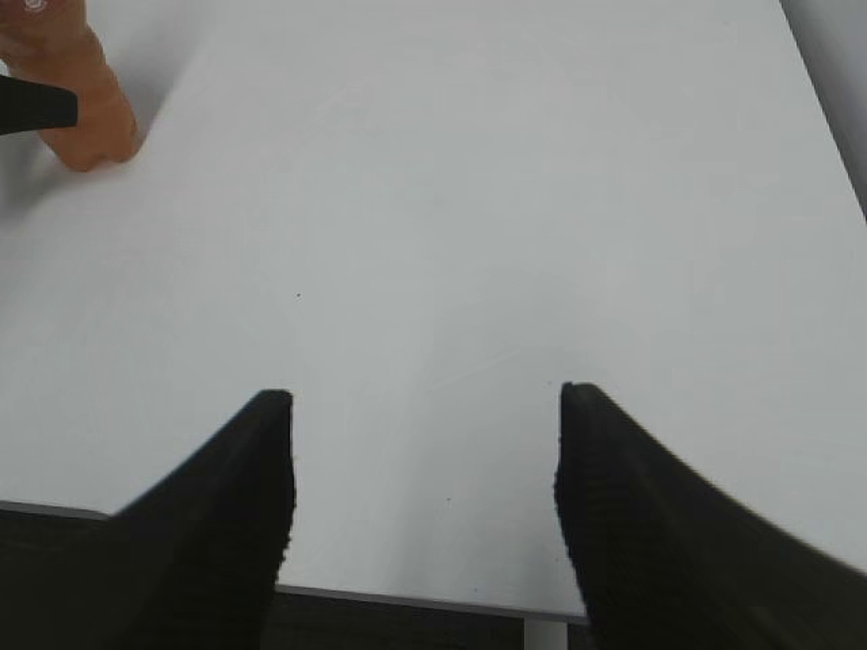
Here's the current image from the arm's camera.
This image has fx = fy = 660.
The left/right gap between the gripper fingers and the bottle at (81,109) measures 8.4 inches to the left.
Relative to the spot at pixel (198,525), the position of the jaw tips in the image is higher.
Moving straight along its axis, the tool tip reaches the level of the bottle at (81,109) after 13.4 inches.
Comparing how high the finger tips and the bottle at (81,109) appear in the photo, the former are lower.
